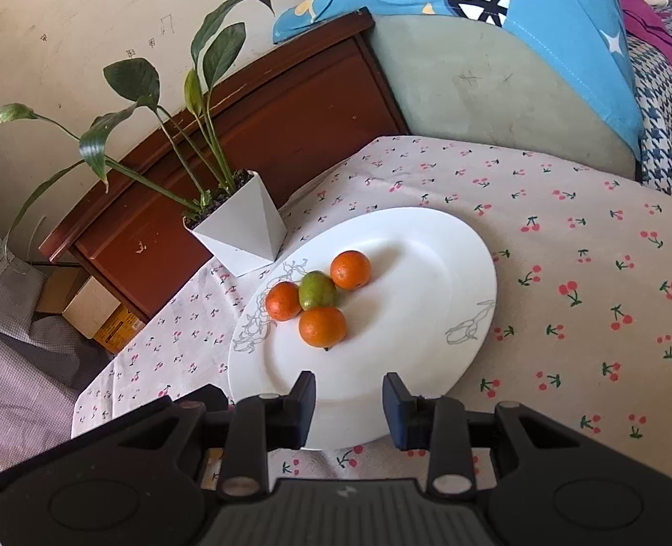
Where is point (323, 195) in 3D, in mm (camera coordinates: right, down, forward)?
(-16, -93, 427)

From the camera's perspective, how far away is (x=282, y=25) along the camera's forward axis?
579mm

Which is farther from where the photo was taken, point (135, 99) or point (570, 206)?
point (135, 99)

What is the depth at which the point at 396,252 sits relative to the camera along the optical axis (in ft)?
0.90

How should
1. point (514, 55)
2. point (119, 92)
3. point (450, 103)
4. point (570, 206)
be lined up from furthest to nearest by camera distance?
point (450, 103) > point (119, 92) > point (514, 55) > point (570, 206)

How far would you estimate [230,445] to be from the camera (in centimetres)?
6.8

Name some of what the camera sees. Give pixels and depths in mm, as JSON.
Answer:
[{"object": "dark wooden cabinet", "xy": [263, 116], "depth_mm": 393}, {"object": "tall green potted plant", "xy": [166, 129], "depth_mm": 330}]

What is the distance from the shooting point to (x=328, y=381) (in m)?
0.22

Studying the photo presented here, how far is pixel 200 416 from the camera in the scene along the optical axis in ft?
0.27

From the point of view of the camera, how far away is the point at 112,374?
0.38 m

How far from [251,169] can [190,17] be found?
50.9 centimetres

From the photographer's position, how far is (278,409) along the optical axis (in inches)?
3.77

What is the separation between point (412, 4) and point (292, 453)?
424 mm

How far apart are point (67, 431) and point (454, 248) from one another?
24.75 inches

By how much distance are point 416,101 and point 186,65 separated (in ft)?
1.72

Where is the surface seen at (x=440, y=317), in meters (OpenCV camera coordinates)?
(0.062, 0.026, 0.209)

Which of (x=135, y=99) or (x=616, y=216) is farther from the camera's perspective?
(x=135, y=99)

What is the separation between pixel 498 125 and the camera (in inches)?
13.47
